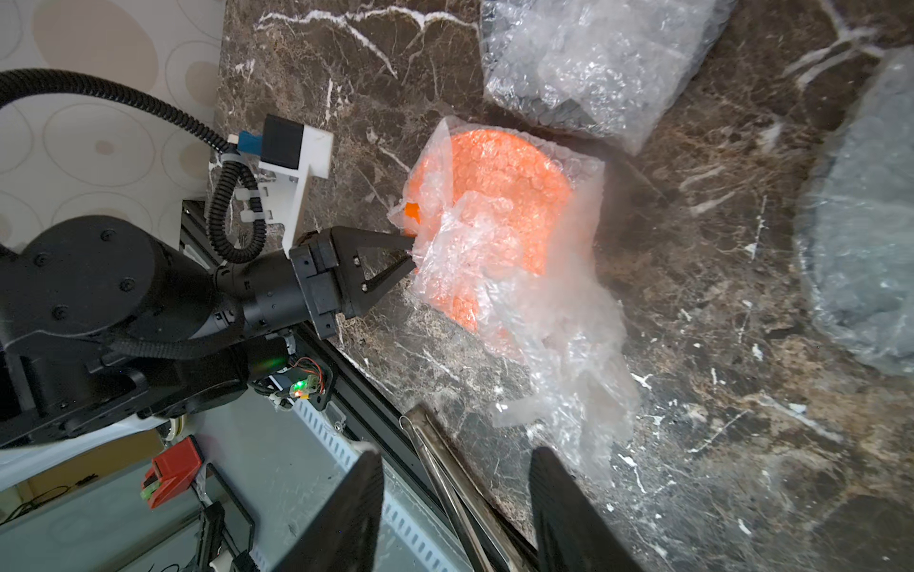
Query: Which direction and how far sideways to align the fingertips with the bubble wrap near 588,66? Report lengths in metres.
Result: That's 0.079 m to the right.
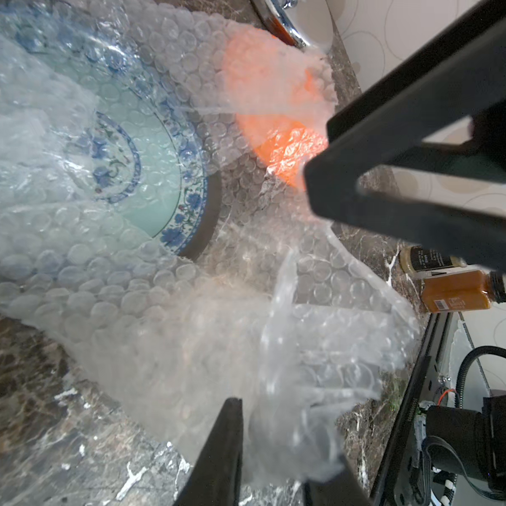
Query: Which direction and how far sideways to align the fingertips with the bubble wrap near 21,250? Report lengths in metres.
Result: That's 0.102 m to the left.
